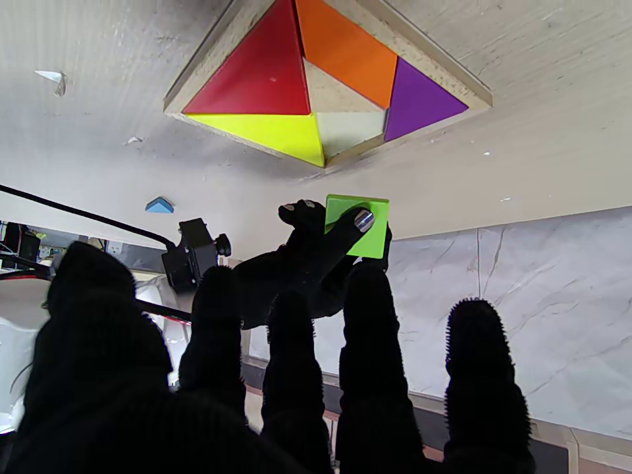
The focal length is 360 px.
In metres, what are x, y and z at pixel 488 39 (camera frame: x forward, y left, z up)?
(0.196, -0.091, 0.104)

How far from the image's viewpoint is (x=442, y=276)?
0.640 m

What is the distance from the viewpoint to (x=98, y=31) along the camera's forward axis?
0.665 feet

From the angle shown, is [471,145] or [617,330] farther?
[617,330]

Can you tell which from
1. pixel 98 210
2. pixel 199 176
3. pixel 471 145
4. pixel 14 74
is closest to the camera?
pixel 14 74

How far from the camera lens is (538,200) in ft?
1.370

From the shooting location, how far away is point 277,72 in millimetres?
208

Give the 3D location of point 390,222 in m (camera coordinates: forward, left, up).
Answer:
(0.543, -0.109, 0.022)

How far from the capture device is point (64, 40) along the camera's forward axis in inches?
8.26

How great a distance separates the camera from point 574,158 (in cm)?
31.8

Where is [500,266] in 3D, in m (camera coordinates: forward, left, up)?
(0.572, -0.285, -0.046)

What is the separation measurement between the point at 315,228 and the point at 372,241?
49 mm

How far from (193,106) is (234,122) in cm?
3.2

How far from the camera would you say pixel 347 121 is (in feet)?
0.890

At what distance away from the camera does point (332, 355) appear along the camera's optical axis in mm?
796

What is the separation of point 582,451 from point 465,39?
51.6 cm

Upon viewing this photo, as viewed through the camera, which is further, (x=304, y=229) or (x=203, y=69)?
(x=304, y=229)

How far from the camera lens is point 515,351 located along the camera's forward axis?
0.537m

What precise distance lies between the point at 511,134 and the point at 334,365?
2.059ft

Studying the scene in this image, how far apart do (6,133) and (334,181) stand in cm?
33.1

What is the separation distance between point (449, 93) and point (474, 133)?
80 mm

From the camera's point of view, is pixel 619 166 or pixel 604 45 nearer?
pixel 604 45

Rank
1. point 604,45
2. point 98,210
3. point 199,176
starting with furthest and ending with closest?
point 98,210
point 199,176
point 604,45
